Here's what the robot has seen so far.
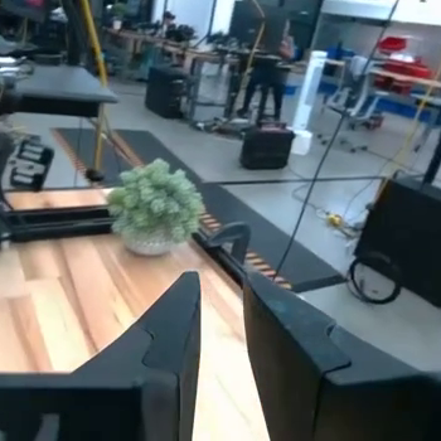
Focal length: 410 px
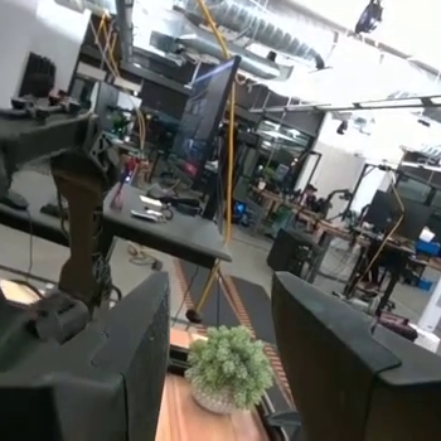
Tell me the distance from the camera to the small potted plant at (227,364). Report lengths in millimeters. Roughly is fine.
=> 643 mm
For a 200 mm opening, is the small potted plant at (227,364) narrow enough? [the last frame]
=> Yes
